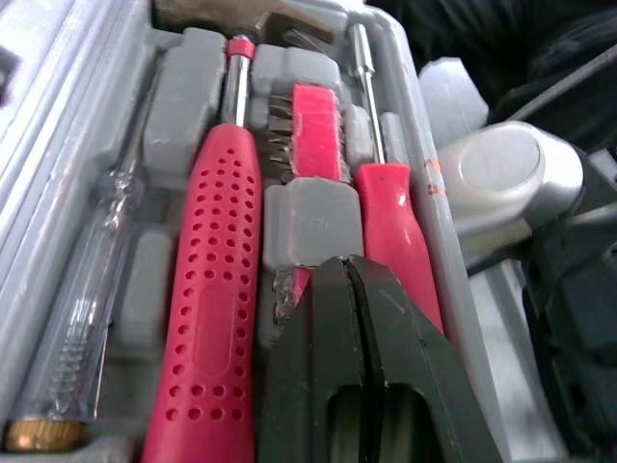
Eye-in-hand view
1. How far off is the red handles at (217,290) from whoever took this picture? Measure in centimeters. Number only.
9.1
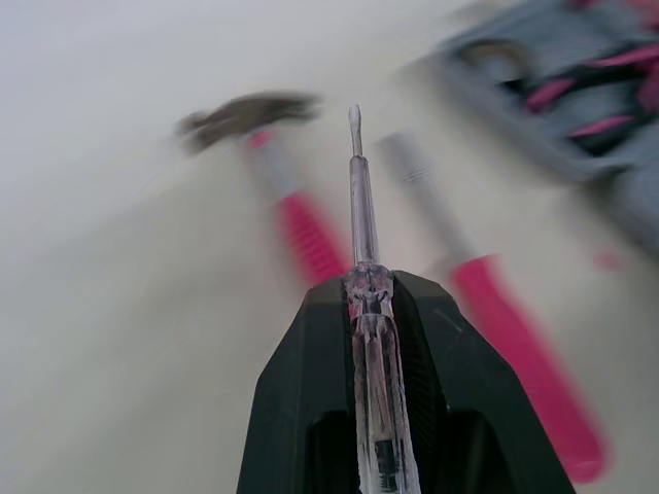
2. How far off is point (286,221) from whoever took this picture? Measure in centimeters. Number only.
19.1
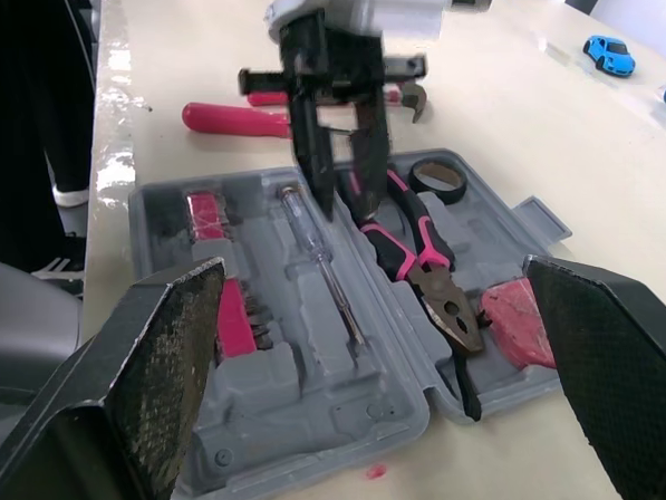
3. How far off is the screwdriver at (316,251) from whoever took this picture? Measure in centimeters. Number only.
26.6
